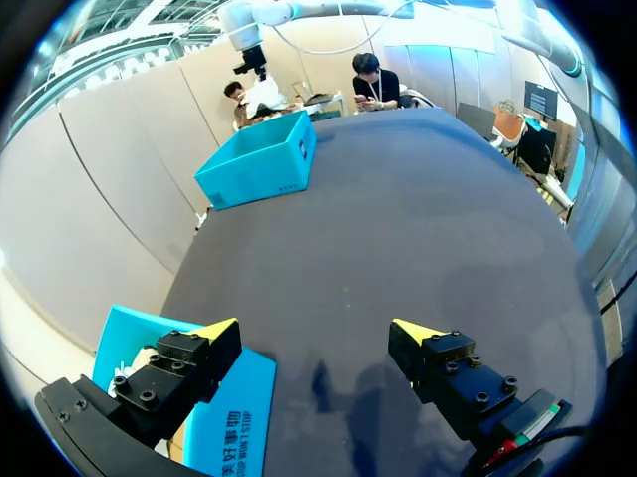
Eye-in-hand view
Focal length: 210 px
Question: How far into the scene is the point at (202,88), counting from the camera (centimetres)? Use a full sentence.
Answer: In camera coordinates, the point at (202,88) has a depth of 170.0cm.

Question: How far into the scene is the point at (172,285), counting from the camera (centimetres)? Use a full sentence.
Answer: In camera coordinates, the point at (172,285) has a depth of 43.5cm.

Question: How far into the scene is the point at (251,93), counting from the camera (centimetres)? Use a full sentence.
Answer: In camera coordinates, the point at (251,93) has a depth of 45.3cm.

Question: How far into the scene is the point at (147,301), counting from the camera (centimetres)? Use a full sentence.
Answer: In camera coordinates, the point at (147,301) has a depth of 104.4cm.

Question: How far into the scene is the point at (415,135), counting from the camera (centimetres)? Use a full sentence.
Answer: In camera coordinates, the point at (415,135) has a depth of 62.1cm.

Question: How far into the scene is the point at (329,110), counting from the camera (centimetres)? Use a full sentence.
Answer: In camera coordinates, the point at (329,110) has a depth of 209.6cm.

